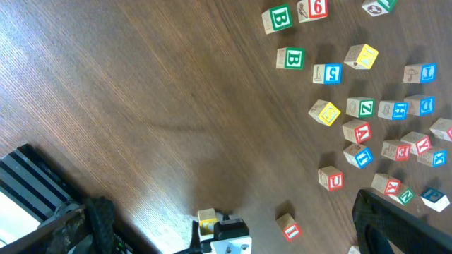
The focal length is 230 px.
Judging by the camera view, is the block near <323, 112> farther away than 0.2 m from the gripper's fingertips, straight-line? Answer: yep
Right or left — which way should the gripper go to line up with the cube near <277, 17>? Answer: right
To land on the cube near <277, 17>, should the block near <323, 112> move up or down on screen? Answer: up
